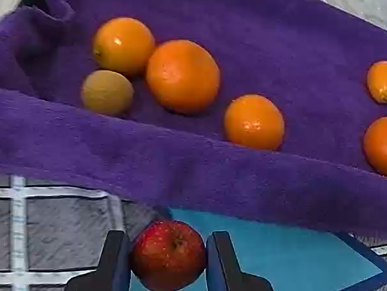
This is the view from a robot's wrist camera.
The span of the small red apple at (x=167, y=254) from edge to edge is 2 centimeters.
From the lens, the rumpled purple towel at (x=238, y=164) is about 16 centimeters away.
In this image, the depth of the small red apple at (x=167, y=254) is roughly 11 centimeters.
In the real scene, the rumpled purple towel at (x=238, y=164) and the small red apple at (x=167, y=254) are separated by 6 centimeters, point to point.
